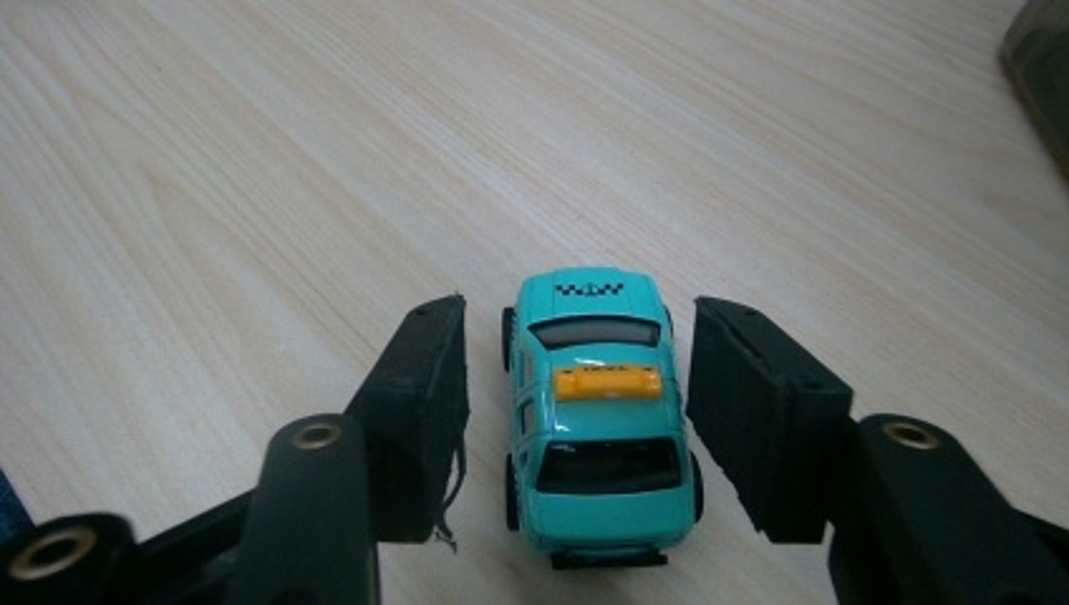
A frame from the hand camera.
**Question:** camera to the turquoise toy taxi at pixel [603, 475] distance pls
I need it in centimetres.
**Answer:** I'd say 10.6 centimetres.

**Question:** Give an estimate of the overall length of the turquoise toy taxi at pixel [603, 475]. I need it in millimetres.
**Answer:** About 65 millimetres, I think.

